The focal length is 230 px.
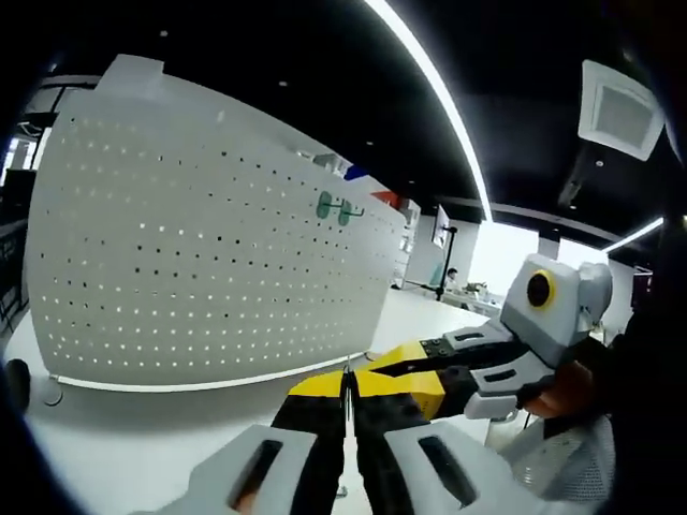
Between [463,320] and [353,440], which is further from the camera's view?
[463,320]

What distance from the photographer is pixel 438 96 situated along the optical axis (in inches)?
60.37

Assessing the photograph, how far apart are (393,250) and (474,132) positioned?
291.8cm

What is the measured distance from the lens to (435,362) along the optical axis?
0.13 metres

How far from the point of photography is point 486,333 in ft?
0.49

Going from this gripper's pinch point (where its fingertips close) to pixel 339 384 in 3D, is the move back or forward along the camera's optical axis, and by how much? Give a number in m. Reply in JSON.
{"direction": "back", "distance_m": 0.034}

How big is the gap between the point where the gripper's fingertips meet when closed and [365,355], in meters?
0.48

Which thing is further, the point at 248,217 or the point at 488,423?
the point at 488,423

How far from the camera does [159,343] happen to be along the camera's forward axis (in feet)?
0.68

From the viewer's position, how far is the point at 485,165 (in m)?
2.96

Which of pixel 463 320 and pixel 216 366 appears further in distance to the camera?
pixel 463 320

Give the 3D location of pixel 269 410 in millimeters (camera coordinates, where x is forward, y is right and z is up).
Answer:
(275, -113, -217)

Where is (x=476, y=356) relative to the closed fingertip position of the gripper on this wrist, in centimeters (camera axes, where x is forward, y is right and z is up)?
(0.8, 9.4, -1.5)

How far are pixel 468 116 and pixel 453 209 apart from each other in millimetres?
3537

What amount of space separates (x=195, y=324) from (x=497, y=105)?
9.742ft

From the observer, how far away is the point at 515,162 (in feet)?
8.25

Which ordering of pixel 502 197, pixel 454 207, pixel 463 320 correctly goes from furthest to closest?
pixel 454 207
pixel 502 197
pixel 463 320

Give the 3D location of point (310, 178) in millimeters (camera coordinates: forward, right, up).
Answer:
(328, -54, 131)

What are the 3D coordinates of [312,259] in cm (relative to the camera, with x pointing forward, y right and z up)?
(37.1, -5.4, 0.9)

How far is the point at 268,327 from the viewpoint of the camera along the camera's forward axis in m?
0.34

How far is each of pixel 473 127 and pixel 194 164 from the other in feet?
10.35

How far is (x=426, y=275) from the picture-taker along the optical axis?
16.574ft

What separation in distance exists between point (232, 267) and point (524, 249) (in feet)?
19.68

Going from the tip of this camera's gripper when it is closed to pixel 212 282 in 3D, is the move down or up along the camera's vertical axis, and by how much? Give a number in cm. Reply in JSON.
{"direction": "up", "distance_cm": 2.7}

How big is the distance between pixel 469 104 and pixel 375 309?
2.66 metres

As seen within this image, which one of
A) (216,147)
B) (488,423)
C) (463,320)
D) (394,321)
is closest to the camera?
(216,147)

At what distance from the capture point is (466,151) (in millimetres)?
2378
